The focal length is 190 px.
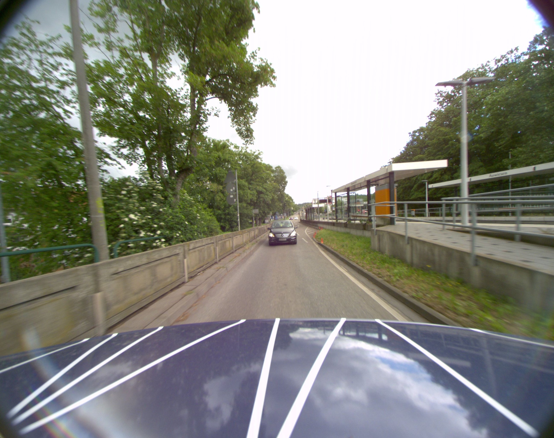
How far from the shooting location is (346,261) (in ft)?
23.0

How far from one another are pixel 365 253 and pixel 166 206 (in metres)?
8.91

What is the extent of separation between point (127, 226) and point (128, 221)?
189 millimetres

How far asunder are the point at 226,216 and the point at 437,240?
2076 centimetres

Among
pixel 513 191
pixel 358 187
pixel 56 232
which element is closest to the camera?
pixel 56 232

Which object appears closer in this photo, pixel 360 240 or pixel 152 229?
pixel 152 229

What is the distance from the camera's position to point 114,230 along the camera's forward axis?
775 cm

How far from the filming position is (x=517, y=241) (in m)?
3.96

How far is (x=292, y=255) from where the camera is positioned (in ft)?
31.5

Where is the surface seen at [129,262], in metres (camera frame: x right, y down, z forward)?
(-5.61, 1.57, 7.32)

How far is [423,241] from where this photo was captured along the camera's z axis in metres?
5.32

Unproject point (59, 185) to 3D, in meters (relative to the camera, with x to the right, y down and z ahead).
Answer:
(-8.75, -1.44, 7.80)

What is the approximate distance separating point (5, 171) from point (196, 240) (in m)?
6.30

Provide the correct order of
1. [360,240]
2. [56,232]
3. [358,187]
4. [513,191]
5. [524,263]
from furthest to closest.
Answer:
[513,191], [358,187], [360,240], [56,232], [524,263]

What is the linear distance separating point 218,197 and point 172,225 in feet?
45.1

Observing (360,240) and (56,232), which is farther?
(360,240)

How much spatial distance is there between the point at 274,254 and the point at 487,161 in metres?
36.9

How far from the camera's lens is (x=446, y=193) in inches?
1214

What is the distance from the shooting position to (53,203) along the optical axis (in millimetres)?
7346

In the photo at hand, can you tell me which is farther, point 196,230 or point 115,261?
point 196,230

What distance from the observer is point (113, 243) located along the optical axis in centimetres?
687

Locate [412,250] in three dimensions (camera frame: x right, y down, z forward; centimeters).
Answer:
(339, 73, 491)

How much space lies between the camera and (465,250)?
428 centimetres
